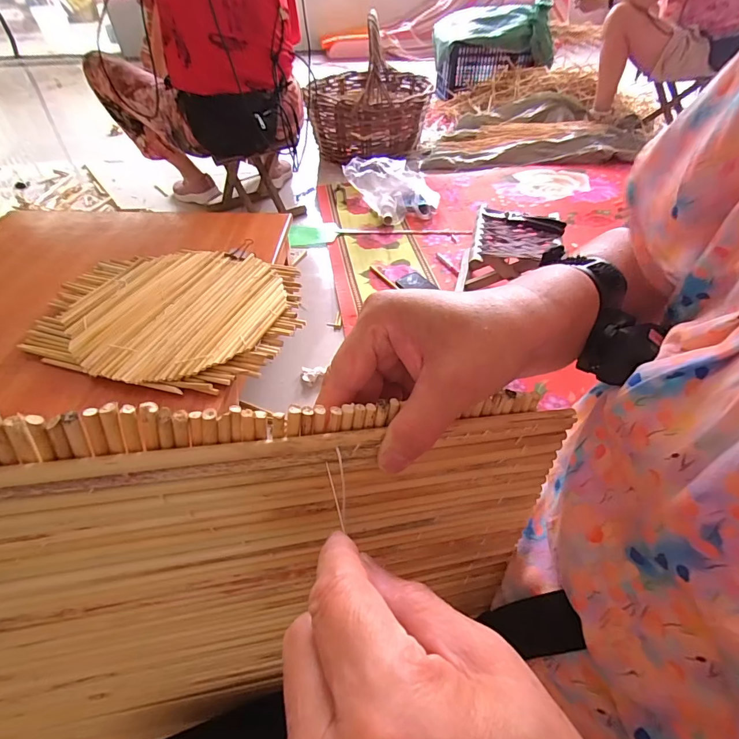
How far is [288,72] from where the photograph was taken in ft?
3.78

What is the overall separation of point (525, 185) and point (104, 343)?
1508mm

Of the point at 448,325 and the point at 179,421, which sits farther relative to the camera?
the point at 448,325

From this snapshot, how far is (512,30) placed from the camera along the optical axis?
6.318 feet

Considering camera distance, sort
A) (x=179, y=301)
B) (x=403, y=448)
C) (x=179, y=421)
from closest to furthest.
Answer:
1. (x=179, y=421)
2. (x=403, y=448)
3. (x=179, y=301)

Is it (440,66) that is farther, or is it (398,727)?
(440,66)

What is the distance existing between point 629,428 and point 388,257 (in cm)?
111.1

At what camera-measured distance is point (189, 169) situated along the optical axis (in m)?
1.40

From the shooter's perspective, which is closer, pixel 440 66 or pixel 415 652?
pixel 415 652

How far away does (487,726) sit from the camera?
0.10 meters

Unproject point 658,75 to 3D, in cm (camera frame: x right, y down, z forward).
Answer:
(123.6, -125.5, 176.7)

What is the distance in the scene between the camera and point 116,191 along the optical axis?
1.57 metres

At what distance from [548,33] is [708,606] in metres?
2.61

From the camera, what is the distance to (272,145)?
1198mm

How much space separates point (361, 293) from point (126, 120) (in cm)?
90.0

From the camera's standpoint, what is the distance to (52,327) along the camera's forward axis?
0.68m

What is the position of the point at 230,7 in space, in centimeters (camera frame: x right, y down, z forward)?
(-32.1, -83.6, 95.5)

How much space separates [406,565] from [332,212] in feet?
4.51

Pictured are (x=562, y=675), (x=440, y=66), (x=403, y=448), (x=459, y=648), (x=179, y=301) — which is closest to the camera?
(x=459, y=648)

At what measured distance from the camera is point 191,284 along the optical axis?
747mm

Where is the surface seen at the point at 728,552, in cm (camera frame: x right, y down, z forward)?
(15.2, 7.7, 17.5)

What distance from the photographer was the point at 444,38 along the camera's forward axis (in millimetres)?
1980

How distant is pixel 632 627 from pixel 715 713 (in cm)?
4.1
